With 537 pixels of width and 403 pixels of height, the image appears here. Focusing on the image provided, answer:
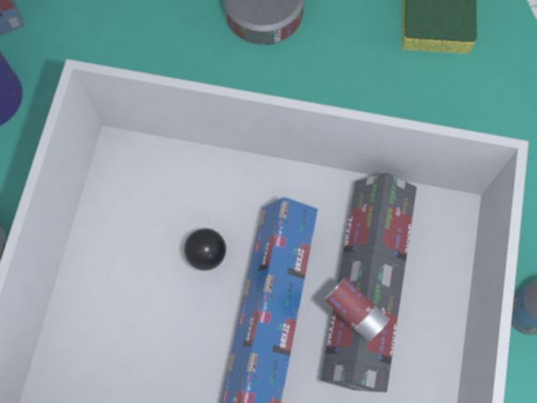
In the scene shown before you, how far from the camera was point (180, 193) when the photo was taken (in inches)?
28.81

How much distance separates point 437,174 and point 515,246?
0.132 m

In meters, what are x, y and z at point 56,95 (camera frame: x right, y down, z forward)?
(-0.181, -0.091, 0.637)

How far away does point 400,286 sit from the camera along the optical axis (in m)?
0.662

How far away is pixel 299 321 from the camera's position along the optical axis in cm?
69.0

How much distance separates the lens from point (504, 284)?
581 mm

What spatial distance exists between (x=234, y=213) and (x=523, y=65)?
0.342m

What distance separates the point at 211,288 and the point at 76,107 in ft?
0.679

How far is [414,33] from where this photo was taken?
0.758m

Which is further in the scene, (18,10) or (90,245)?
(18,10)

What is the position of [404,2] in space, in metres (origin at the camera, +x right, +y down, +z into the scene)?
(0.143, -0.209, 0.782)

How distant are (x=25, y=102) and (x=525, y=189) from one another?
0.513m

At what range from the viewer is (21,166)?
74.6 centimetres

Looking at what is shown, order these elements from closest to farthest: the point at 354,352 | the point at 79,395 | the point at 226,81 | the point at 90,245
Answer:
the point at 354,352, the point at 79,395, the point at 90,245, the point at 226,81

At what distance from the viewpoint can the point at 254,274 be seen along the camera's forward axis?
0.673 metres

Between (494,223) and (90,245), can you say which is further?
(90,245)

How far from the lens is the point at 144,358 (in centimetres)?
68.0
